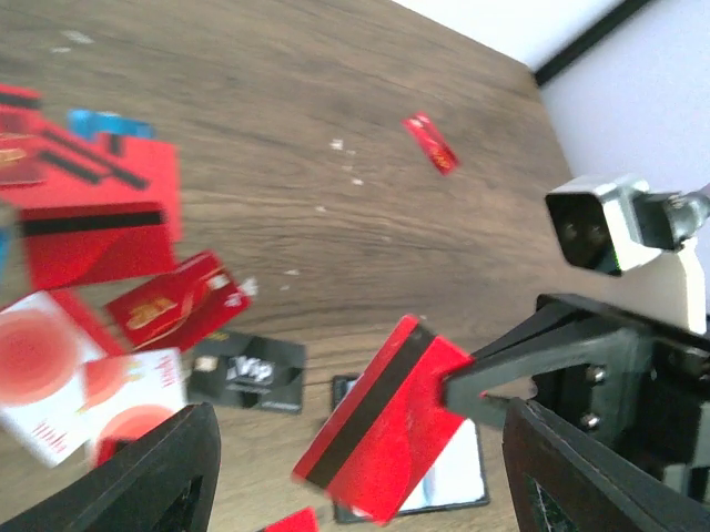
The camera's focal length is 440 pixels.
Would the red credit card at (378,443) lead if the red credit card at (378,443) and the thin black card at (240,370) got reeled in toward the camera together?
yes
If the image were flipped vertically, which would be further left, the red credit card at (378,443) or the thin black card at (240,370)?
the thin black card
Shove the thin black card at (240,370) toward the red credit card at (378,443): does it go right or left in this picture?
right
In a depth map where nearer surfaces are rendered brighter, which of the thin black card at (240,370) or the red credit card at (378,443) would appear brighter?
the red credit card
